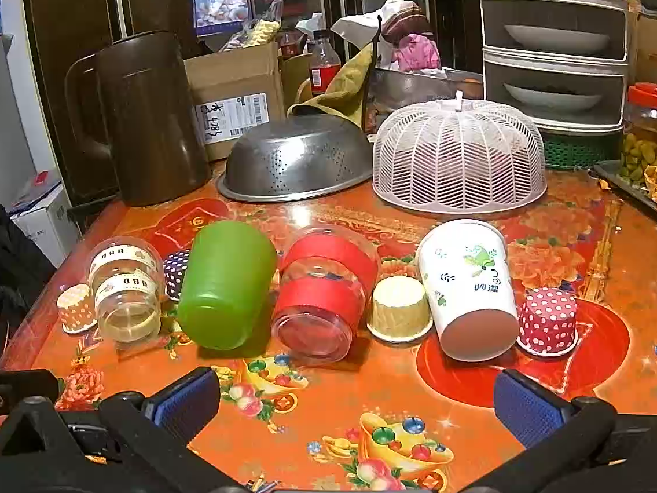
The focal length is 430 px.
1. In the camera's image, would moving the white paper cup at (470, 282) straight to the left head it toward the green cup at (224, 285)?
yes
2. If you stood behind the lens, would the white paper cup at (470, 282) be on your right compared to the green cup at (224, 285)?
yes
